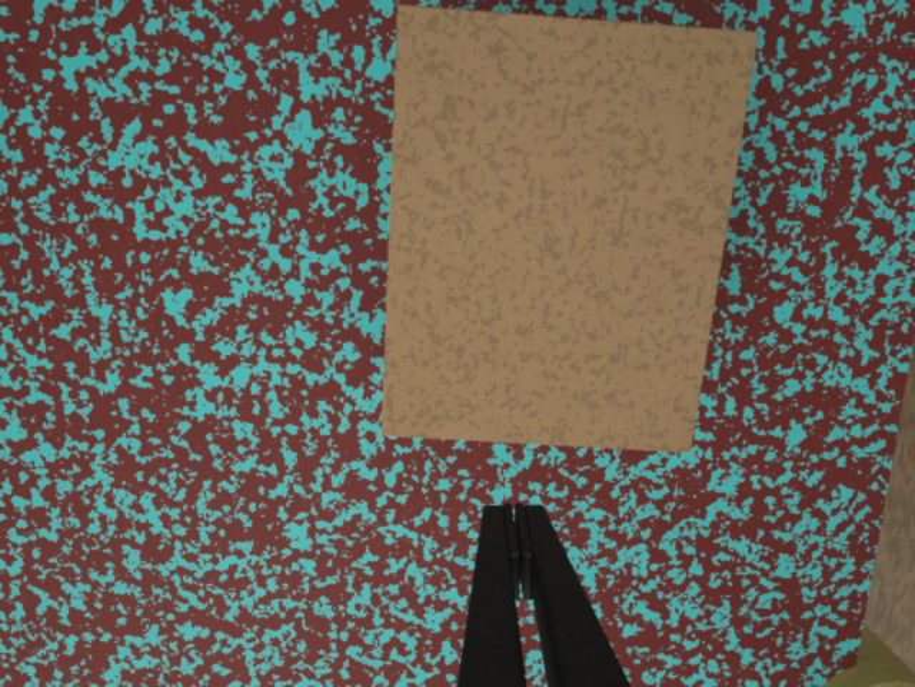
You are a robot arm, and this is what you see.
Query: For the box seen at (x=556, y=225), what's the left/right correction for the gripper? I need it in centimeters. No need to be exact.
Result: right 3 centimeters
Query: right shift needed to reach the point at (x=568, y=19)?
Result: yes
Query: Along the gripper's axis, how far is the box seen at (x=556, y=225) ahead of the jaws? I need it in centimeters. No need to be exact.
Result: approx. 13 centimeters
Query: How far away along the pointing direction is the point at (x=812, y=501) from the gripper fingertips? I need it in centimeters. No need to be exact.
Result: approx. 22 centimeters
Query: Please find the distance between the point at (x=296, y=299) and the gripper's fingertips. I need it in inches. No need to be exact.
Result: approx. 9 inches
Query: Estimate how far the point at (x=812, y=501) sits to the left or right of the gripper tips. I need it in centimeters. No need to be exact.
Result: right 22 centimeters
